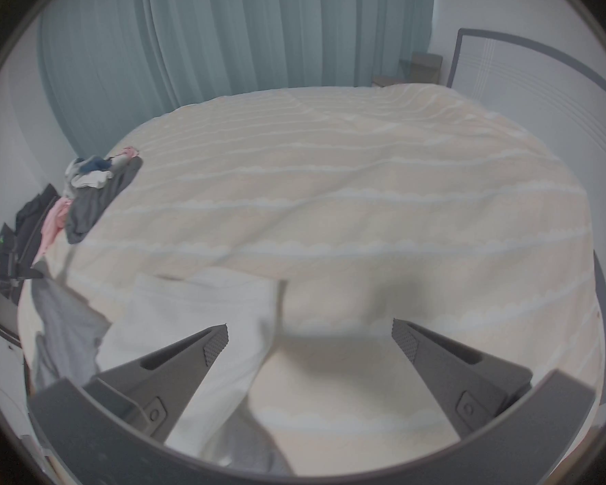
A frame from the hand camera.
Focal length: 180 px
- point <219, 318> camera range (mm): 146
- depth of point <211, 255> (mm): 188
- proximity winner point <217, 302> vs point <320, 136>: point <217, 302>
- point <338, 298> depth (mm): 147
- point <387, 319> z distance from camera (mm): 131
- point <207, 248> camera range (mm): 194
